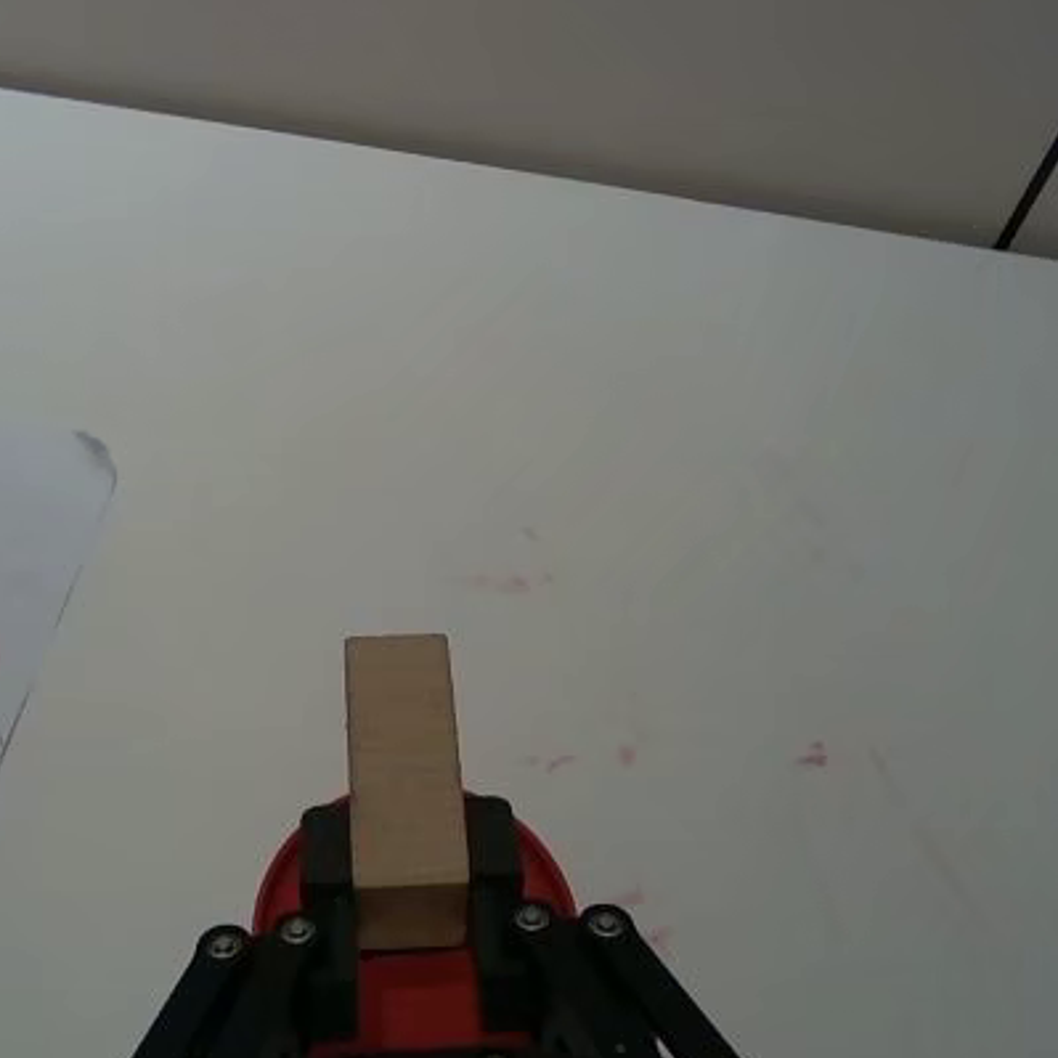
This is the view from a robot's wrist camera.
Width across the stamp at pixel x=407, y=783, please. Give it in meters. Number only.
0.017
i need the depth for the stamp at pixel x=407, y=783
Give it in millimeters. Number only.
162
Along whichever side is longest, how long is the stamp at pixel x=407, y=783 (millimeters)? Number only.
48
